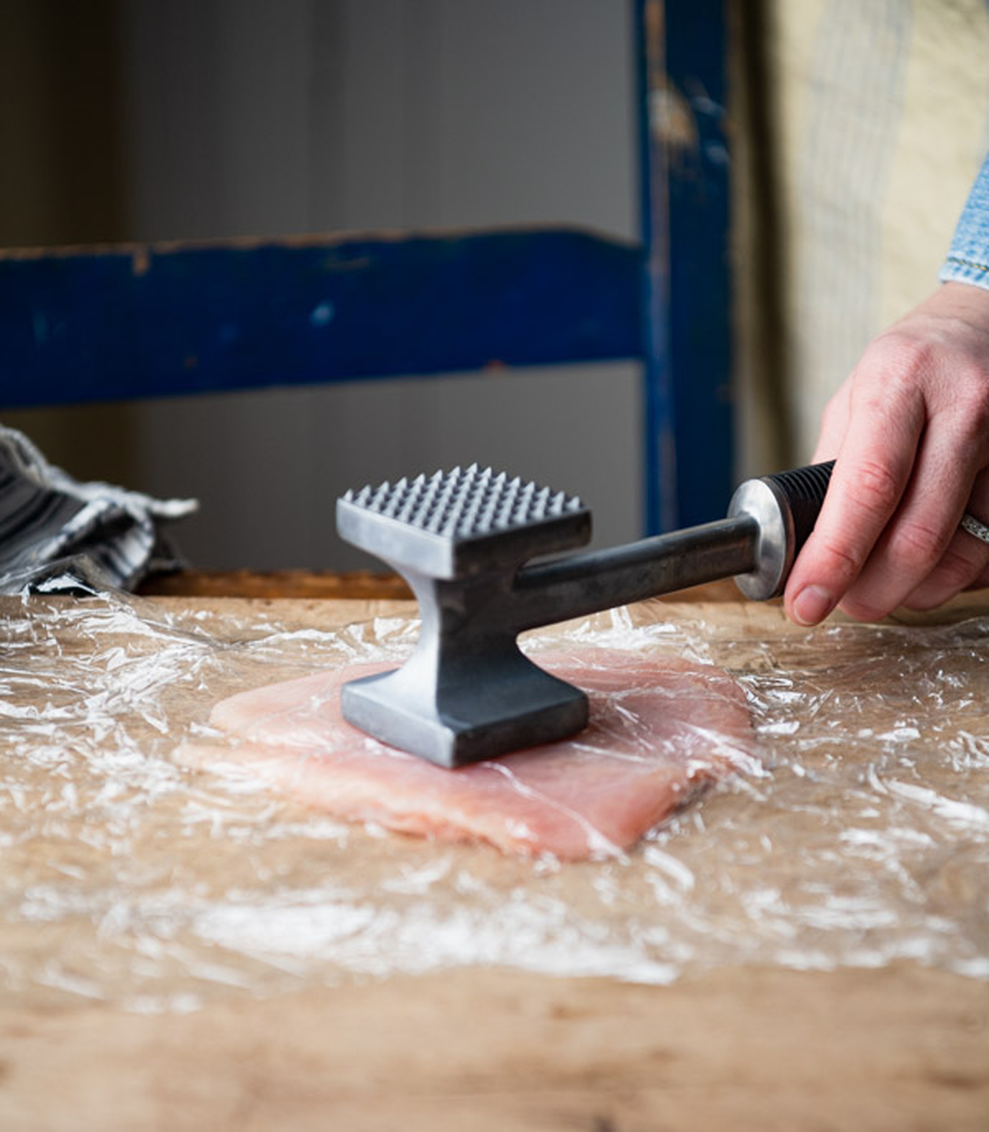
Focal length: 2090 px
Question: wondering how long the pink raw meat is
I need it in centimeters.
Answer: About 14.4 cm, I think.

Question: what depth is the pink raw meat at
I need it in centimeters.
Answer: About 51.5 cm from the camera.

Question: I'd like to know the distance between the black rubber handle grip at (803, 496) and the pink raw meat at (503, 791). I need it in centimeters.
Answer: roughly 13.2 cm

